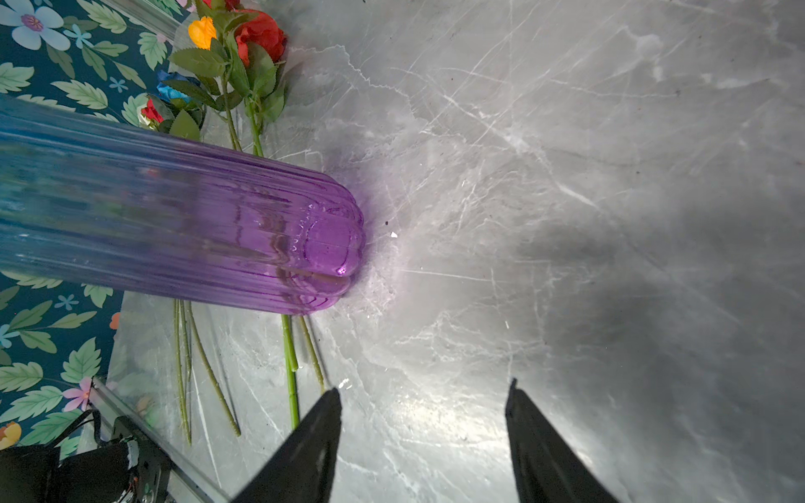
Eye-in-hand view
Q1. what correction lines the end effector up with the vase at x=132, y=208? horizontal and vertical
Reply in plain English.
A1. 14.1cm left and 3.9cm up in the end effector's frame.

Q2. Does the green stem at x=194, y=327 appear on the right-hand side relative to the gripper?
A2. No

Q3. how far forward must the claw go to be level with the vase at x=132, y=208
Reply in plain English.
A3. Approx. 7.2cm.

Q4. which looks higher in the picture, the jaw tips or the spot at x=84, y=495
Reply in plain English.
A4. The jaw tips are higher in the picture.

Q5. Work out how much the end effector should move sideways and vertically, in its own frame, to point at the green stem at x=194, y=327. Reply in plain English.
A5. In the gripper frame, pointing the fingers straight at the green stem at x=194, y=327 calls for a shift of 28.6cm left and 16.5cm down.

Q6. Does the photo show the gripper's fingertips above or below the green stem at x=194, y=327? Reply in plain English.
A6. In the photo, the gripper's fingertips are below the green stem at x=194, y=327.

